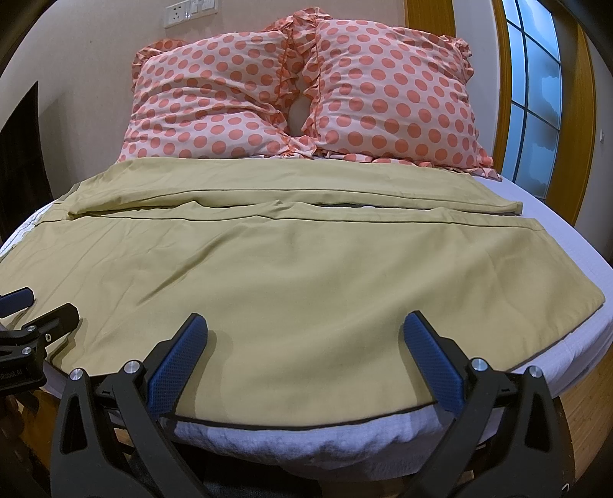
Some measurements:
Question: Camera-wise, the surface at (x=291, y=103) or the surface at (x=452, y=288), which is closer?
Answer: the surface at (x=452, y=288)

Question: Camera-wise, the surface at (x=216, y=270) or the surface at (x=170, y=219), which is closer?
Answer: the surface at (x=216, y=270)

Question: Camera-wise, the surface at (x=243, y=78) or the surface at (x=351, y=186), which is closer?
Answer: the surface at (x=351, y=186)

